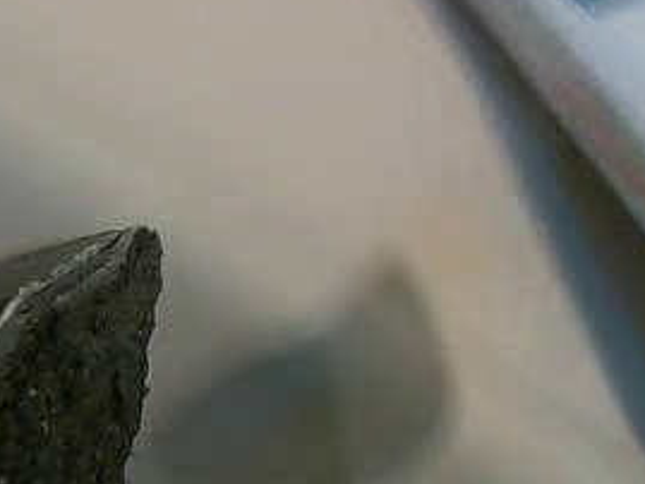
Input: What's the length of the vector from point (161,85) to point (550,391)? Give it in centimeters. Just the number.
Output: 7.0
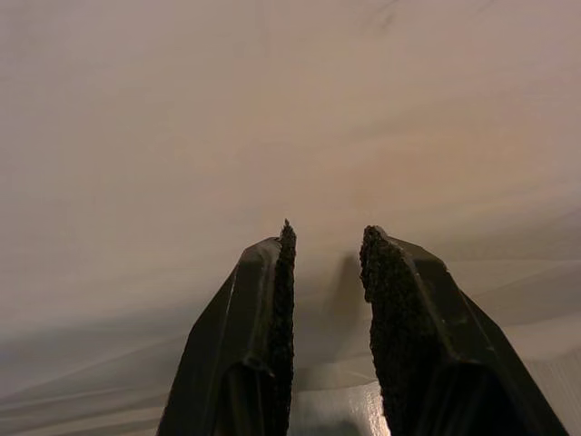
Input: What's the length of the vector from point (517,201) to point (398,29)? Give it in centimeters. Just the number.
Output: 9.0
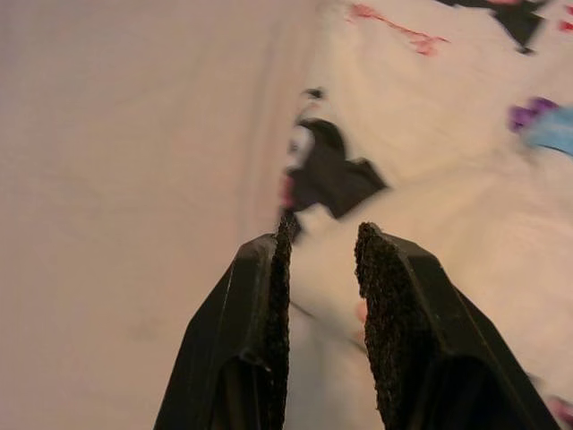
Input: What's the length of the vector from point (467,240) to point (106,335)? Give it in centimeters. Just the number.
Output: 34.0
